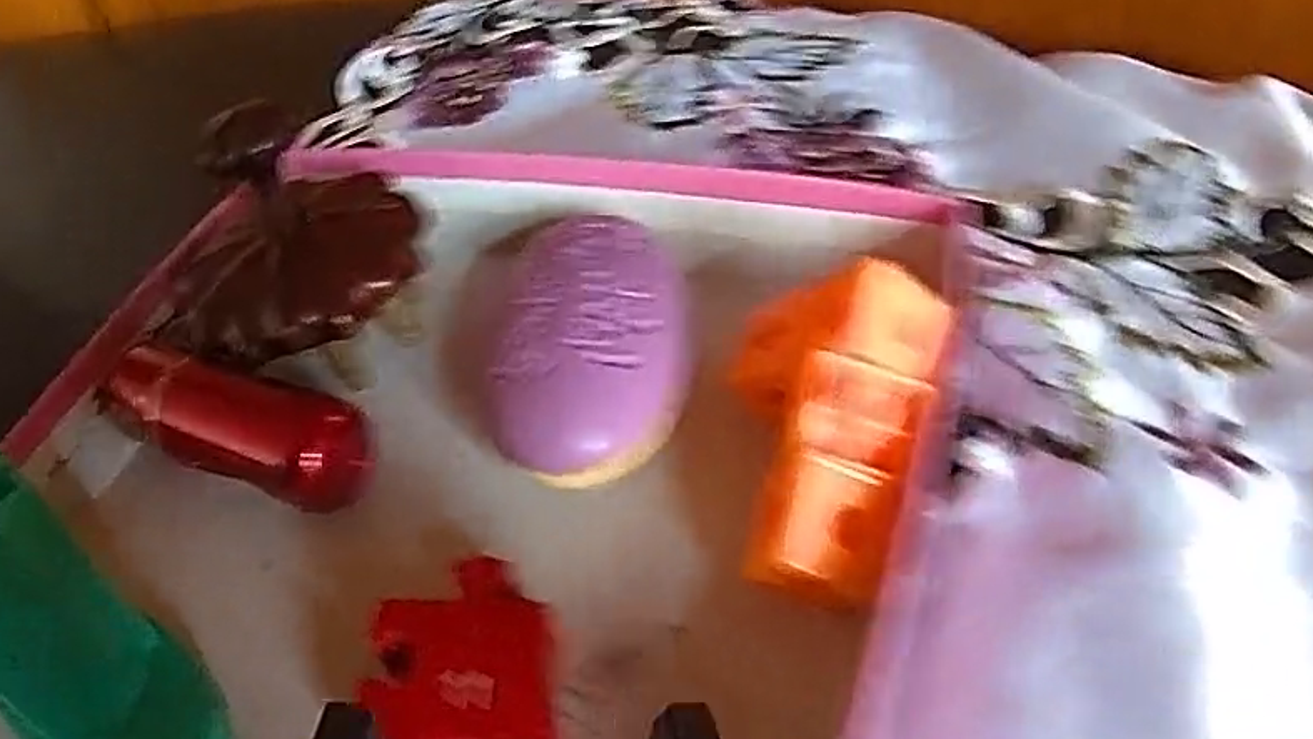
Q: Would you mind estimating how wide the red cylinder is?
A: 1.0 inches
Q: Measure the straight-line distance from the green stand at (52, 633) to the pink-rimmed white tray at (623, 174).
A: 6.4 inches
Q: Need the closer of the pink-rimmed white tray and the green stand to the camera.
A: The green stand
